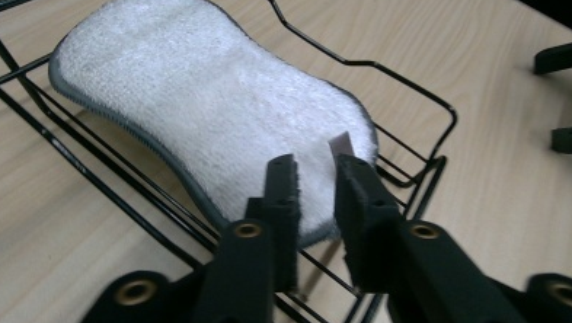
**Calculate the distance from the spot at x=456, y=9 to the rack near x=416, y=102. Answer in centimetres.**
About 16.9 centimetres.

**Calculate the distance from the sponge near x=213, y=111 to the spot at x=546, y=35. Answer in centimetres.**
About 40.6 centimetres.

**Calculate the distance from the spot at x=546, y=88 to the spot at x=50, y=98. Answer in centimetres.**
About 41.0 centimetres.

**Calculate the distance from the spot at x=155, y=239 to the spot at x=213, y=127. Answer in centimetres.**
About 6.7 centimetres.

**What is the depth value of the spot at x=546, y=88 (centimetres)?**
The spot at x=546, y=88 sits about 30.2 centimetres away.

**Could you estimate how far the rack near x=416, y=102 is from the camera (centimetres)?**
Around 25.3 centimetres.

